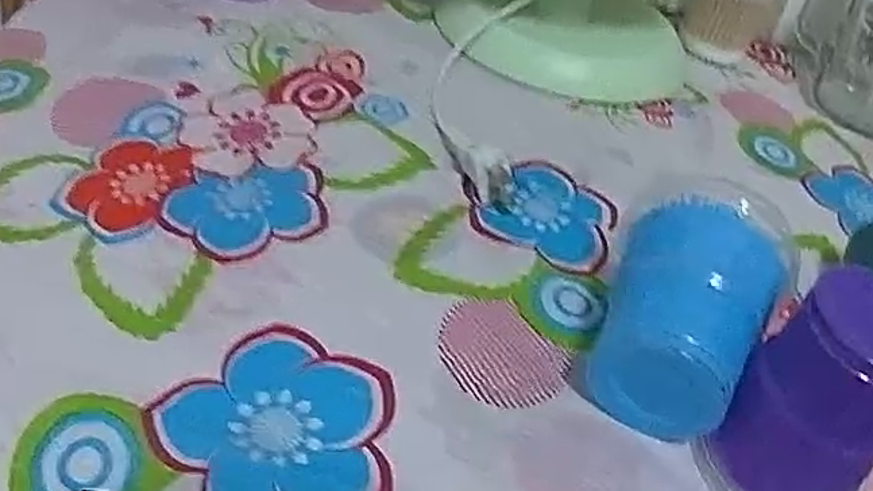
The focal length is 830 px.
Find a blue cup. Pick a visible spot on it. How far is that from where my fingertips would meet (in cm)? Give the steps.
Where the fingertips would meet: at (469, 480), depth ≈ 13.1 cm
Blue cup: at (687, 313), depth ≈ 27.8 cm
Ahead = object depth - fingertip depth = 27.8 - 13.1 = 14.7 cm
Right of the fingertips ≈ 7.4 cm
Down from the fingertips ≈ -1.8 cm
Straight-line distance = √(ahead² + right² + down²) = √(14.7² + 7.4² + (-1.8)²) = 16.6 cm
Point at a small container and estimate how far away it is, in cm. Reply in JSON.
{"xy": [734, 4], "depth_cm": 54.9}
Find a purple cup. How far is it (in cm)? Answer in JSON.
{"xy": [821, 393], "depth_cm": 25.1}
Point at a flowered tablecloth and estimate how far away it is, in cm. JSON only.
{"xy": [248, 267], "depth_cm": 32.6}
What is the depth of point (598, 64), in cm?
49.1
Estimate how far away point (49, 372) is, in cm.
26.4
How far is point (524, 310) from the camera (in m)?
0.34
